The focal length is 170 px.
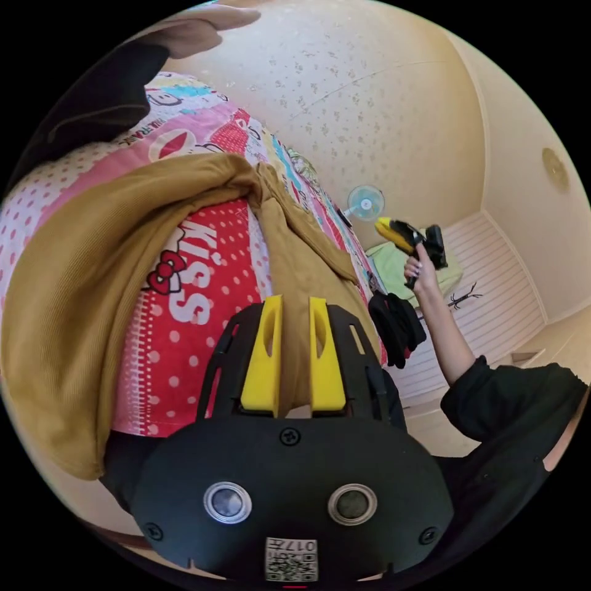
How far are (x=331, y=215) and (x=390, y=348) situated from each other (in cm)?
82.5

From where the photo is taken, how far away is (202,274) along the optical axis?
0.412 feet

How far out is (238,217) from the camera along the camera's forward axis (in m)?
0.206

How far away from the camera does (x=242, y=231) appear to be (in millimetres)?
199

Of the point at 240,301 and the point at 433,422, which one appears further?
the point at 433,422

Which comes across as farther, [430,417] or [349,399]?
[430,417]

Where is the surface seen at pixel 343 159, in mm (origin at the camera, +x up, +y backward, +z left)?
(1189, -1131, -374)

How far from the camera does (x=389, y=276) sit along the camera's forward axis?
2.019 m

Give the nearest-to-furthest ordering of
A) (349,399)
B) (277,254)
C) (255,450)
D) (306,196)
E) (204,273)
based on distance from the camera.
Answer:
(255,450), (349,399), (204,273), (277,254), (306,196)

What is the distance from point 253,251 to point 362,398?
19.0 centimetres

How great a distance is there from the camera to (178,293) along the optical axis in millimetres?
105

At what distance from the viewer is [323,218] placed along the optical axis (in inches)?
29.12

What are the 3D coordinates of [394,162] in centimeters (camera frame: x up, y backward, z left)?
(127.8, -113.3, -87.9)

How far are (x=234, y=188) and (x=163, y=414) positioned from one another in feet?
0.865

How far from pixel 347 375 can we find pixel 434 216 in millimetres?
2728

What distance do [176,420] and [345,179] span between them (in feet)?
5.843

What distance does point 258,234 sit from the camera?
223mm

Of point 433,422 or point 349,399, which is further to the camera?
point 433,422

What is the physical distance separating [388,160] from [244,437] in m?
1.892

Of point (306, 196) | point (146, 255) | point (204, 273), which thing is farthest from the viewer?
point (306, 196)

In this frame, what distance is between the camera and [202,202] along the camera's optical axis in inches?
5.88

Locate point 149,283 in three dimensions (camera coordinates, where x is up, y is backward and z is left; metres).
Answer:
(0.012, -0.089, 0.098)

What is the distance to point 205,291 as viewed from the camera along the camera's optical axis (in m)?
0.123
